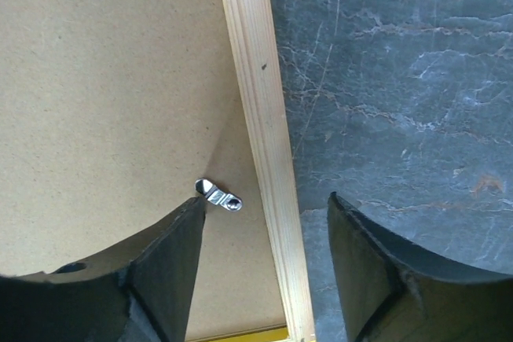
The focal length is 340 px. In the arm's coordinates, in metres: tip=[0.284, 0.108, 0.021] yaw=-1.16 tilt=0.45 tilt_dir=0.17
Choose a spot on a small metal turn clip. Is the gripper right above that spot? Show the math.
Small metal turn clip: at (220, 198)
Going straight down, the gripper lands at: (263, 193)
Offset right in the image ≈ -0.019 m
Offset up in the image ≈ -0.001 m
Image right, in the arm's axes = (cos(yaw), sin(yaw)) = (cos(-1.16), sin(-1.16)) = (0.399, -0.917)
Image up, in the arm's axes = (-sin(yaw), cos(yaw)) = (0.917, 0.399)
Move = offset right × image right + offset up × image up = -0.019 × (0.399, -0.917) + (-0.001) × (0.917, 0.399) = (-0.008, 0.017) m
Target = tip + move = (0.284, 0.108) + (-0.008, 0.017) = (0.276, 0.125) m
Distance to move = √((-0.008)² + 0.017²) = 0.019 m
Lined up (within 0.02 m)? 0.019 < 0.02, so yes
